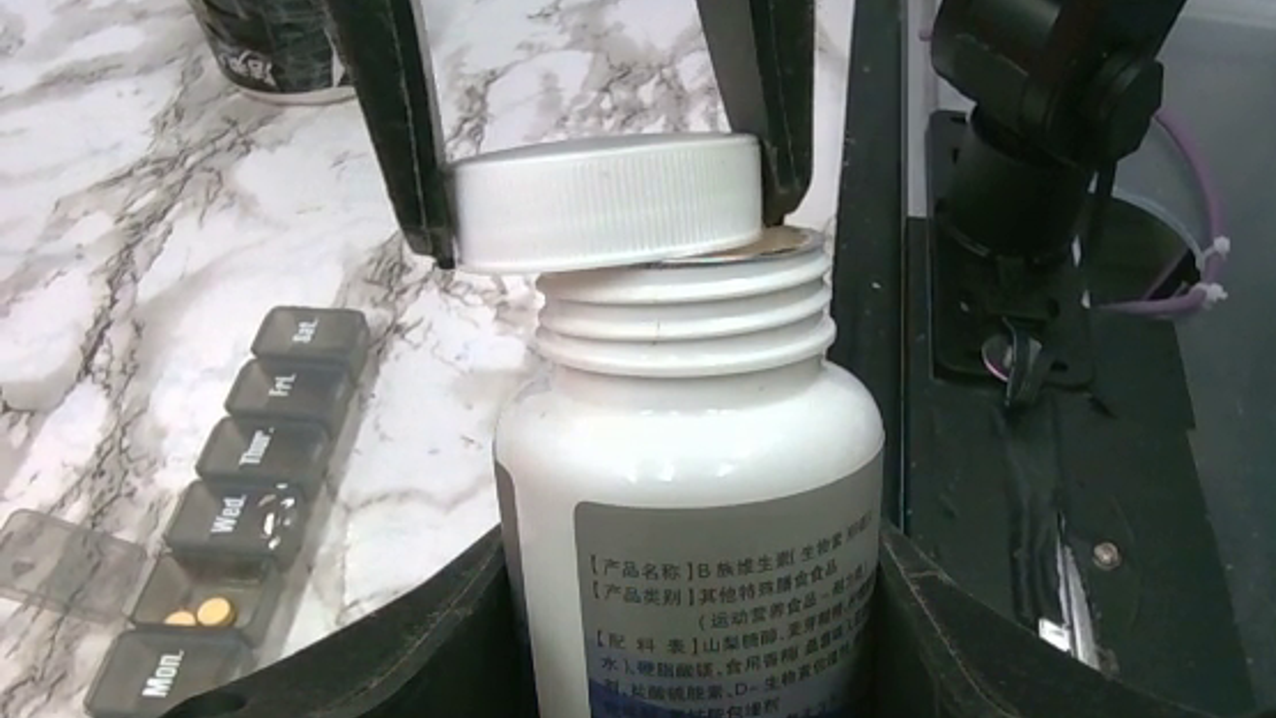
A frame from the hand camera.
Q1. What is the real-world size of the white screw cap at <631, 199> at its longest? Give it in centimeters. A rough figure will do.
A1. 3 cm

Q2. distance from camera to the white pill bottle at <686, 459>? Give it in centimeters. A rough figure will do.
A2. 10 cm

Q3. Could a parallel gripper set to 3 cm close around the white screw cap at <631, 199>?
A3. yes

